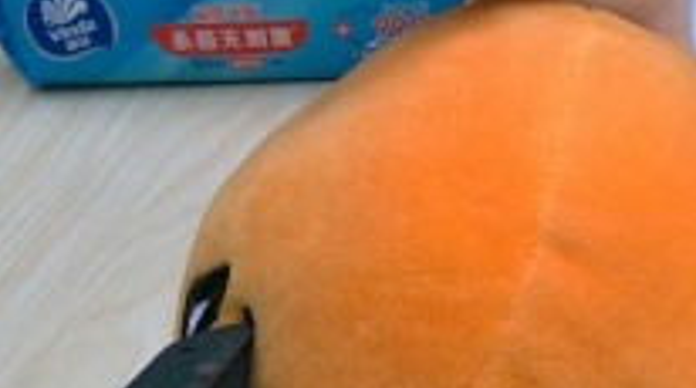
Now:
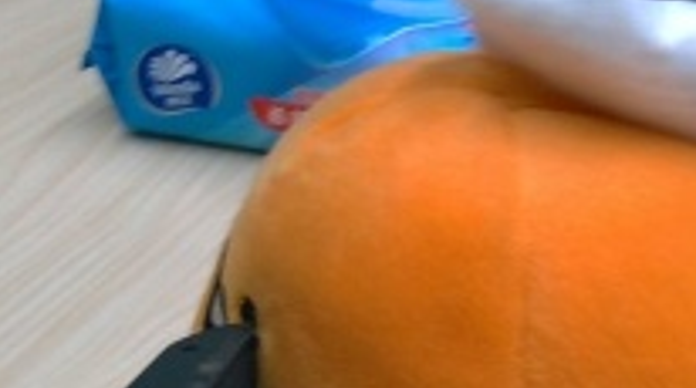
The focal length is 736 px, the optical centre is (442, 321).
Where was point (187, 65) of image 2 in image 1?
[77, 4]
